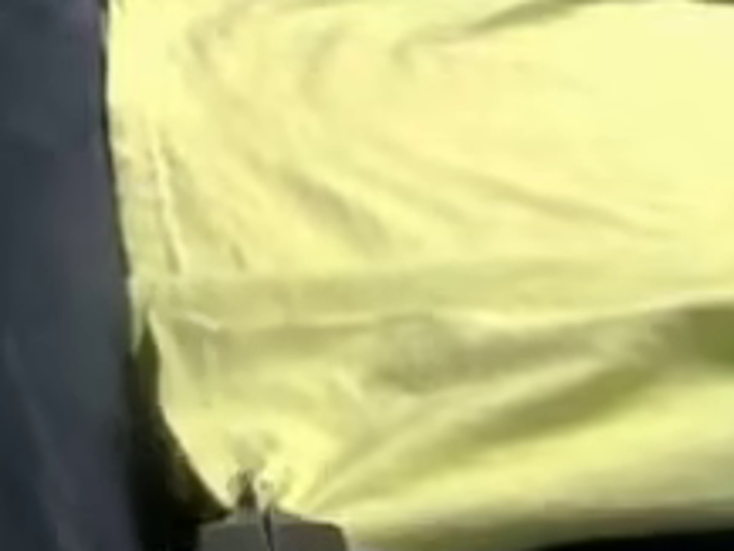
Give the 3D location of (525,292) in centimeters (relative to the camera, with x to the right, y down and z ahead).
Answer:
(4.6, 0.5, 33.7)

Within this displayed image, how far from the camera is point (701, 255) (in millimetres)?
363

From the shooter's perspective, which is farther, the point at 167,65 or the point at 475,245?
the point at 167,65

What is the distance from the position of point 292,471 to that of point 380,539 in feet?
0.090

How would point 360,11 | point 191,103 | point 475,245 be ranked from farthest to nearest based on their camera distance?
point 360,11 → point 191,103 → point 475,245

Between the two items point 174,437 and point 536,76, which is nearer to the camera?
point 174,437

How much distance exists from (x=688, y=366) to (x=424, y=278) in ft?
0.249

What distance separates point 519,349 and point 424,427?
36mm

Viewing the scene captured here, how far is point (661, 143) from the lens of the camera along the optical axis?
16.87 inches

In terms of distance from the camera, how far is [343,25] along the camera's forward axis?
1.619ft

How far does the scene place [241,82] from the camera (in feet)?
1.463

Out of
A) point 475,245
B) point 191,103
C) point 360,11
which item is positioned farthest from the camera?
point 360,11

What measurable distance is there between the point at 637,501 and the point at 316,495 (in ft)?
0.246

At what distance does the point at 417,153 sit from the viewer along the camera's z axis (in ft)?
1.340

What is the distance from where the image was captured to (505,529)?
0.276 metres

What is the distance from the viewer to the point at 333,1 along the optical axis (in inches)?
20.21

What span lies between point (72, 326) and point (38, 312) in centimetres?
1.3

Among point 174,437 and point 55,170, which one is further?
point 55,170

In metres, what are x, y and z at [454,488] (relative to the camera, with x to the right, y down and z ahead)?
(0.021, 0.053, 0.281)

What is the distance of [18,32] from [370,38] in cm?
15.7

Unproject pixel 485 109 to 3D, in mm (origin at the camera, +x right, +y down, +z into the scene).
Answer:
(45, -65, 443)

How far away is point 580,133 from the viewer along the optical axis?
43.2 cm

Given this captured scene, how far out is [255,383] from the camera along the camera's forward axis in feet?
0.953
